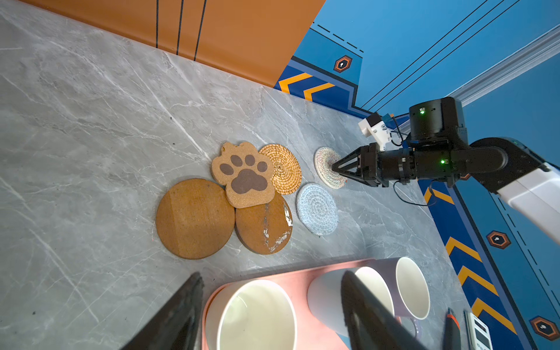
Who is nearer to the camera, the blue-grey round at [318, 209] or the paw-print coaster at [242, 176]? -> paw-print coaster
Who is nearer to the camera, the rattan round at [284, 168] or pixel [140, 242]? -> pixel [140, 242]
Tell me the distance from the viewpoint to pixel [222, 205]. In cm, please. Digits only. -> 31.3
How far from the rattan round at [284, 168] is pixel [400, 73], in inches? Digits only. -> 17.6
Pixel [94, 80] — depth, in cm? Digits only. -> 30.1
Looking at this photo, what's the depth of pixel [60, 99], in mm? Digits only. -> 268
